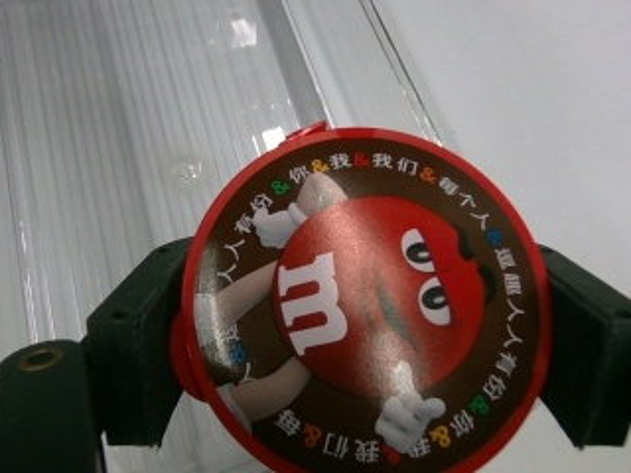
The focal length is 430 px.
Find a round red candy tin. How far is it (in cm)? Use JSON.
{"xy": [367, 328], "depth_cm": 7.7}
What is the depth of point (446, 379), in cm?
7.6
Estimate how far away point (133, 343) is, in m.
0.066
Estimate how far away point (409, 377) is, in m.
0.076
